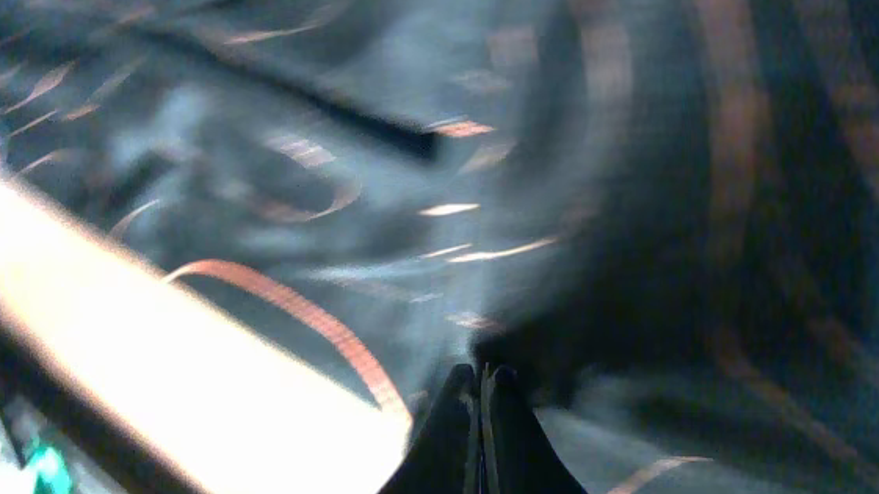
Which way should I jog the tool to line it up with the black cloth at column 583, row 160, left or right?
right

